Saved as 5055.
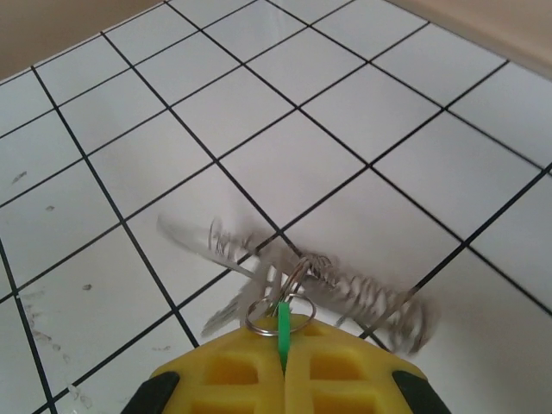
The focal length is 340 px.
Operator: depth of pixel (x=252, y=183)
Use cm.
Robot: 30.6
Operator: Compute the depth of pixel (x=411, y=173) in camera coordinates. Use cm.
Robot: 29.1
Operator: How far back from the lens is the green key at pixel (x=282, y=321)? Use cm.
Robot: 8.0
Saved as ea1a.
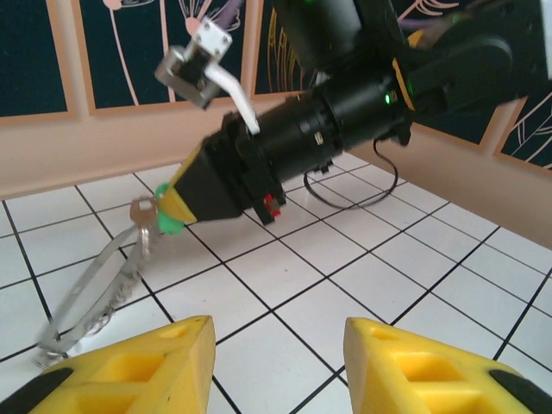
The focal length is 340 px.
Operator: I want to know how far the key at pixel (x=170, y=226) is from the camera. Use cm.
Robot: 28.8
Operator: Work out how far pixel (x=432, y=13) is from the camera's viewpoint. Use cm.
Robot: 69.6
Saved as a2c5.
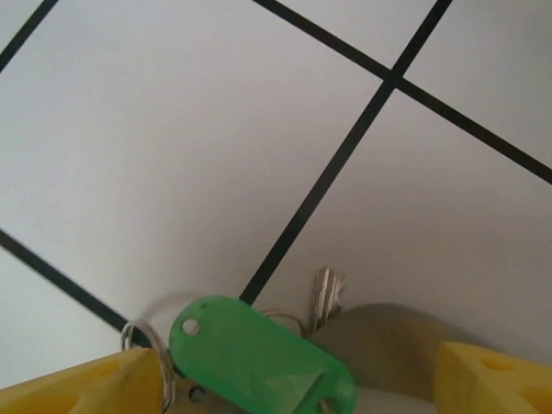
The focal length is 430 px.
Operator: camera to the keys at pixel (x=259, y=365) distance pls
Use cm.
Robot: 10.2
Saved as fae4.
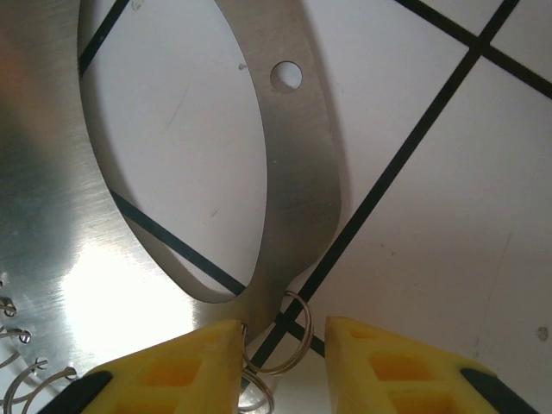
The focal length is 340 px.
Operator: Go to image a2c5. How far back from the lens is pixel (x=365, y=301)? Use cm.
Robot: 11.6
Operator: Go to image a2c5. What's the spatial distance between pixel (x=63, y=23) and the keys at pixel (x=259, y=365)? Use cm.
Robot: 11.4
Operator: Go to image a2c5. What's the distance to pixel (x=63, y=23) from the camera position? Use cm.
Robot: 13.1
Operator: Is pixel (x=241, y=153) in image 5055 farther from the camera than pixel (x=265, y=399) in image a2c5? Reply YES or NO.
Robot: YES
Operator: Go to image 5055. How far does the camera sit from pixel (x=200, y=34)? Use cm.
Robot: 43.5
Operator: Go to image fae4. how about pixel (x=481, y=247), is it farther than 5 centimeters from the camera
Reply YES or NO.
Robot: YES
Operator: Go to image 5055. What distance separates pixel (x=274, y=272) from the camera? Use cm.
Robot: 26.4
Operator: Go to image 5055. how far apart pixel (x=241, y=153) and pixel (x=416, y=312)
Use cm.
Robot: 20.1
